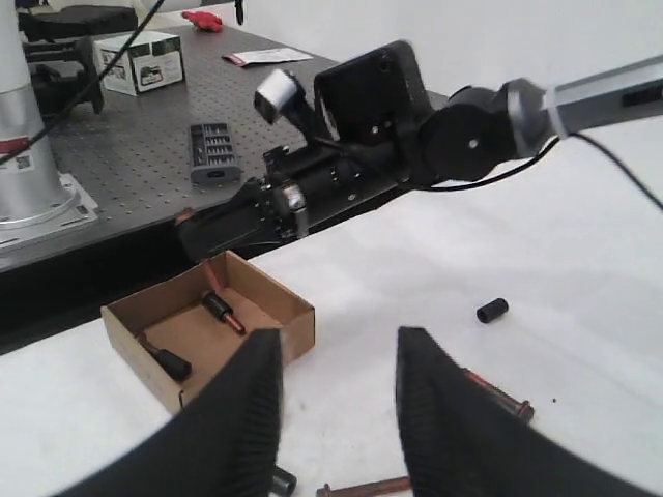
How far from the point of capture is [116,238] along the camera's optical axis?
596 millimetres

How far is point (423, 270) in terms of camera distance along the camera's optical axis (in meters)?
0.637

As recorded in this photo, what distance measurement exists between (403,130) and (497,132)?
6.5 centimetres

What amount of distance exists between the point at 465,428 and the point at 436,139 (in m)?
0.310

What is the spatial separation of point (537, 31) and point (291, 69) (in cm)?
57.0

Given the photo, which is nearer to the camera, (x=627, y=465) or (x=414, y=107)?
(x=414, y=107)

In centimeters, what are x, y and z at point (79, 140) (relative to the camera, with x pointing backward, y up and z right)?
(-82.9, 13.9, -40.6)

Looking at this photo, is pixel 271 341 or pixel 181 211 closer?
pixel 271 341

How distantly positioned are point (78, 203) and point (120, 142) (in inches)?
8.65

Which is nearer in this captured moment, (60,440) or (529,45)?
(60,440)

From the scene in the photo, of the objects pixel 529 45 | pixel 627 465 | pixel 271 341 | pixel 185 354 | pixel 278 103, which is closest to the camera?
pixel 271 341

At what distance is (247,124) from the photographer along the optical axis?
2.973ft

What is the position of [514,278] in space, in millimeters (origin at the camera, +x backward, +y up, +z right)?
(-626, -63, 222)

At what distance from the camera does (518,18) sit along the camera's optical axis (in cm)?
88.4

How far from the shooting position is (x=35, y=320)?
1.861 feet

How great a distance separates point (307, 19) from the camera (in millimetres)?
1341

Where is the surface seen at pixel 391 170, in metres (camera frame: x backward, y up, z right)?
(-0.385, 0.043, 0.044)

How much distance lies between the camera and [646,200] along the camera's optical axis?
79.9 cm

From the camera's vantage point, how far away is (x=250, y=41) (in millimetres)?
1489

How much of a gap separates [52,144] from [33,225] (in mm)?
276

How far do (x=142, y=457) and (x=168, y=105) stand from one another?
100.0cm

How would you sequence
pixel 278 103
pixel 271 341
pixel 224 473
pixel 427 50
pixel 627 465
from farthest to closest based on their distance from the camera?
pixel 427 50
pixel 627 465
pixel 278 103
pixel 271 341
pixel 224 473

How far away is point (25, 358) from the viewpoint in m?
0.501
